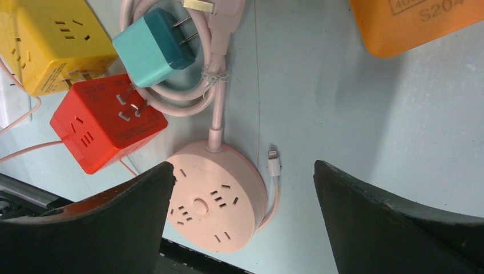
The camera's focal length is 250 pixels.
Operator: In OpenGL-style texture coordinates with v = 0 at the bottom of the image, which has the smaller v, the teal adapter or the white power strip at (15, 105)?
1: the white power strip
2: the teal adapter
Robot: 1: the white power strip
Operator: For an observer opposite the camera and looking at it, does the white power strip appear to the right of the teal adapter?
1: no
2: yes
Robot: 2: yes
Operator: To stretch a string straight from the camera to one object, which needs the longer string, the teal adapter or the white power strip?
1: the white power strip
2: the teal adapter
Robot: 1: the white power strip
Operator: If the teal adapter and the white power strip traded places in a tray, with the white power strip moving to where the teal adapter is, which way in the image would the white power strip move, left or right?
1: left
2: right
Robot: 2: right
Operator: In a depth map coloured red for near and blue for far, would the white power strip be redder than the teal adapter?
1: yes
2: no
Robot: 2: no
